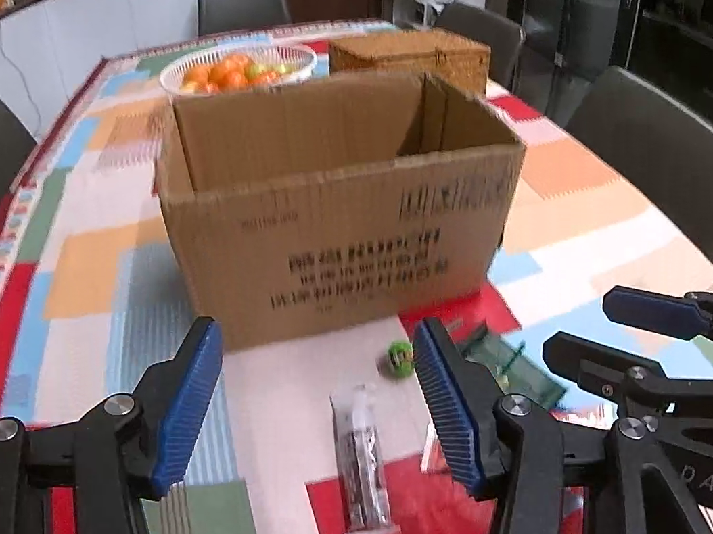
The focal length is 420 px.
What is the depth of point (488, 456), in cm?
6.5
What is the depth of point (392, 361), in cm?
27.8
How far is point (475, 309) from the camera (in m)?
0.328
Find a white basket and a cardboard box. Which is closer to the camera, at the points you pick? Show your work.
White basket: pixel (297, 57), depth ~ 69.6 cm
Cardboard box: pixel (316, 207), depth ~ 23.2 cm
Compare the depths: 23.2 < 69.6
Closer to the camera: cardboard box
